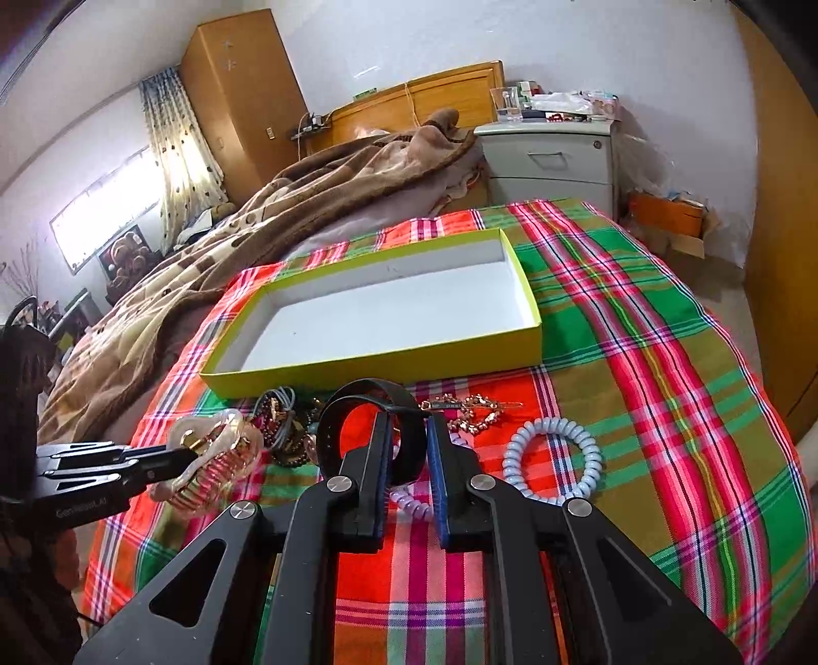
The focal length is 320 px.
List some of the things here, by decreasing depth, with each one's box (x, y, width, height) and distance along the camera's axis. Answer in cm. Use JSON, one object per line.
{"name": "brown blanket", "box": [38, 109, 436, 335], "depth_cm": 82.5}
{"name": "gray nightstand", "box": [475, 120, 143, 99], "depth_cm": 73.3}
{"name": "yellow-green box", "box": [201, 229, 341, 169], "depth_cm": 25.7}
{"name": "gold beaded bracelet", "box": [421, 393, 103, 43], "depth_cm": 18.3}
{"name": "light blue coiled bracelet", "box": [503, 417, 100, 89], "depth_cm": 12.5}

